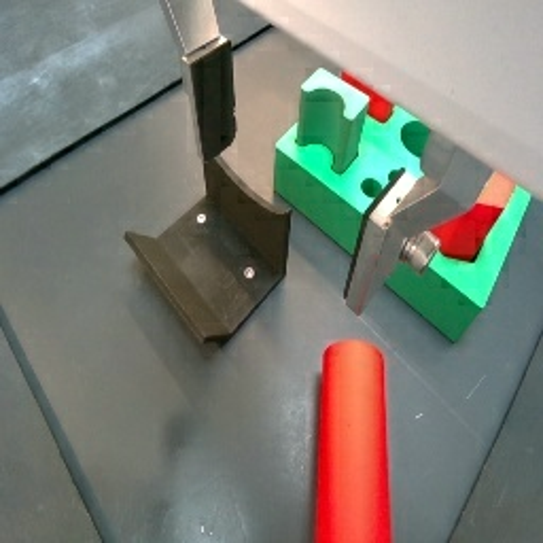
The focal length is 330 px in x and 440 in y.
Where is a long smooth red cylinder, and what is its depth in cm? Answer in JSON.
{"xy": [353, 499], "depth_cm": 21.2}
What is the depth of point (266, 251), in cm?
33.3
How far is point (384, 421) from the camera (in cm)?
24.2
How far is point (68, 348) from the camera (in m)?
0.30
